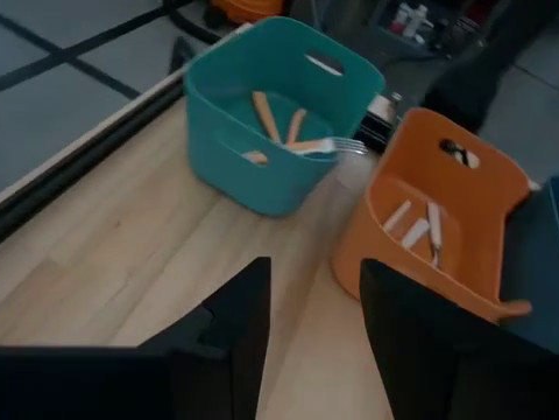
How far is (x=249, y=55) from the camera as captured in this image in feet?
1.700

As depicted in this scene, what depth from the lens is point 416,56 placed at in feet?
9.482

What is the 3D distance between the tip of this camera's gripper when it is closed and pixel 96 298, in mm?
287

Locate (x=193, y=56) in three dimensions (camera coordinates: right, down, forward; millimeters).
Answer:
(-128, -229, 568)

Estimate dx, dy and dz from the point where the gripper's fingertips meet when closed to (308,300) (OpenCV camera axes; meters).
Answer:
(0.018, 0.076, 0.292)

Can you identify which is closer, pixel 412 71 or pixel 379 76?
pixel 379 76

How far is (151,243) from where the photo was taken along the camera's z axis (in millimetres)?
383

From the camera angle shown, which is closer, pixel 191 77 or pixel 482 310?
pixel 482 310

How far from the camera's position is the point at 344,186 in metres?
0.539

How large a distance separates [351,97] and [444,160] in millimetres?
164

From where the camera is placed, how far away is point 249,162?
1.275 ft

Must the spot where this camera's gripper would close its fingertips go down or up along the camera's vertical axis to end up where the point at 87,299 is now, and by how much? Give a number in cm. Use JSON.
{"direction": "down", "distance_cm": 5.7}

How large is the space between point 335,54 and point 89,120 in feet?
4.443

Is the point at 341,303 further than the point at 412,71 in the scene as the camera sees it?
No

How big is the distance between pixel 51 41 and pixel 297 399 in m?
2.091

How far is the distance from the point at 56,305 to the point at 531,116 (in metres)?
3.821

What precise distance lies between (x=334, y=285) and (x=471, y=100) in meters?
0.325

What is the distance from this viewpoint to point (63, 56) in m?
1.775

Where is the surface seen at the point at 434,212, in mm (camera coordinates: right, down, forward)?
(233, 4, 559)

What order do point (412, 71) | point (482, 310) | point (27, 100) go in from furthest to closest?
point (412, 71), point (27, 100), point (482, 310)

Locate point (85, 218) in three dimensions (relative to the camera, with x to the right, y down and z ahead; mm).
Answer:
(-192, 9, 376)

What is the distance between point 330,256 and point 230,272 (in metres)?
0.126

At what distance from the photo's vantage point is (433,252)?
0.510 meters

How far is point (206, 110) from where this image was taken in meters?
0.367

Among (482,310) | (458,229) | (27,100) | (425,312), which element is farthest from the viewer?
(27,100)

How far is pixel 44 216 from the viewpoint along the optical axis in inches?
14.27

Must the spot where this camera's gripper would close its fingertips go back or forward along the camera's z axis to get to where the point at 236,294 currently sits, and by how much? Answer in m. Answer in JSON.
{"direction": "back", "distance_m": 0.029}
